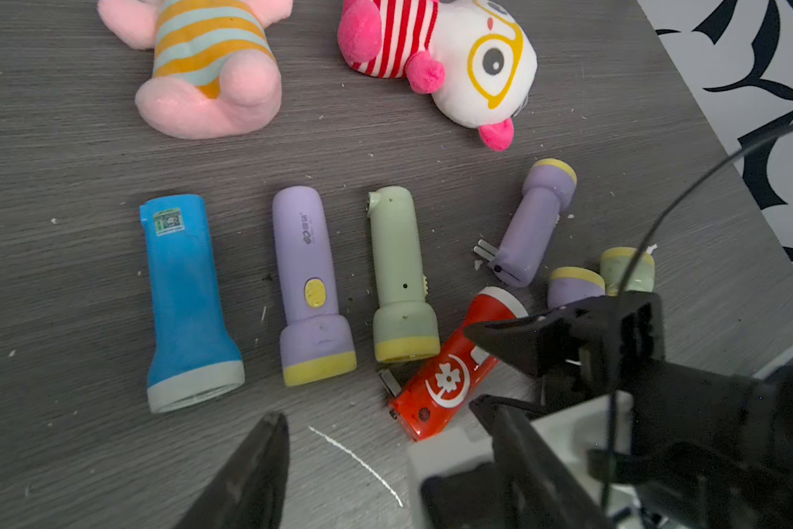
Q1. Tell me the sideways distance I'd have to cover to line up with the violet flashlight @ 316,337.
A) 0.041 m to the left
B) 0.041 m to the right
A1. A

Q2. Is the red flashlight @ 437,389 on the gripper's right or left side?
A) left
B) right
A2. B

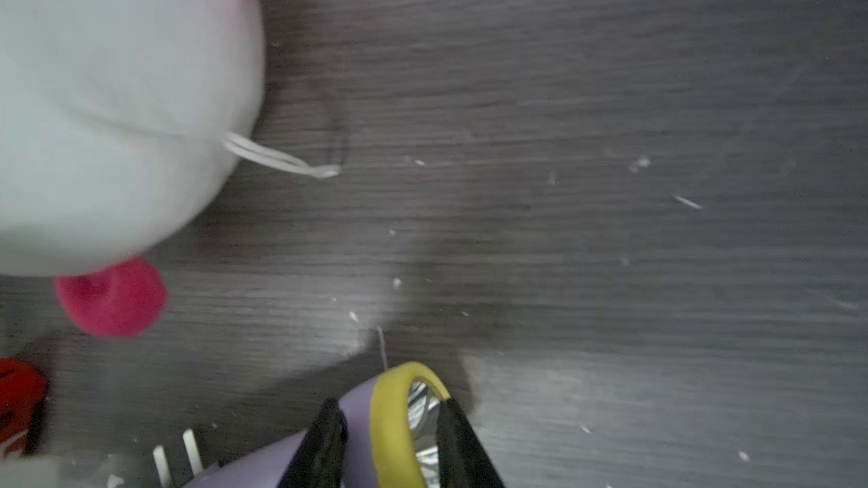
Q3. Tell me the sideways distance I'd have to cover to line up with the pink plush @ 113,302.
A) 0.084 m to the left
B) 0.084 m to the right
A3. A

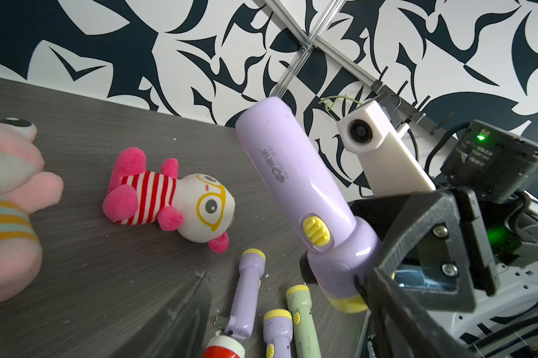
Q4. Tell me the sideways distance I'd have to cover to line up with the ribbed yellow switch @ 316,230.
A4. 0.016 m to the right

